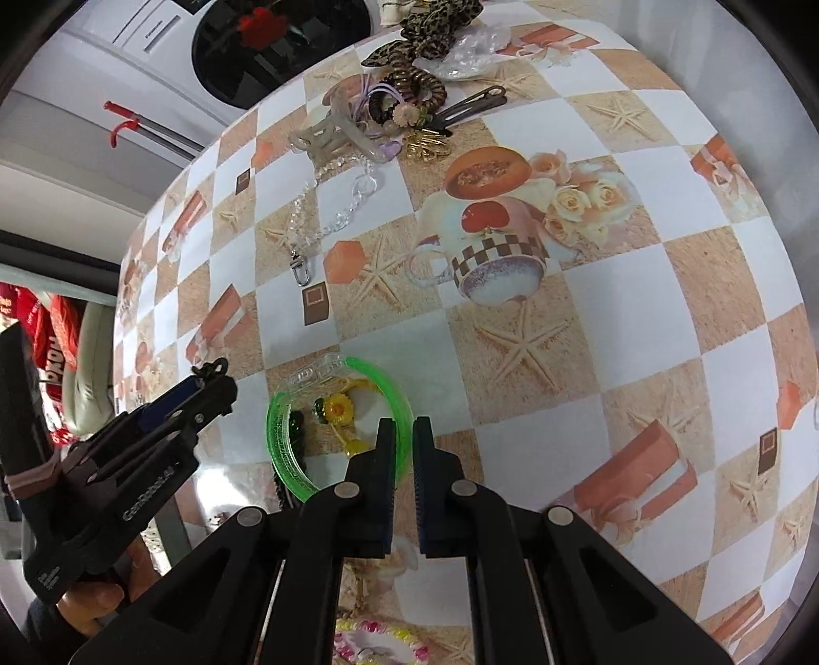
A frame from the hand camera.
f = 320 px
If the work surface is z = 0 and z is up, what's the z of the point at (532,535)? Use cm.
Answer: 8.8 centimetres
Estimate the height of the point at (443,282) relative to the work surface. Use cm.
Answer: 0.0 centimetres
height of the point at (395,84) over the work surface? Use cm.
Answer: 2.6 centimetres
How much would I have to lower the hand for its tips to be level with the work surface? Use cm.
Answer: 3.5 centimetres
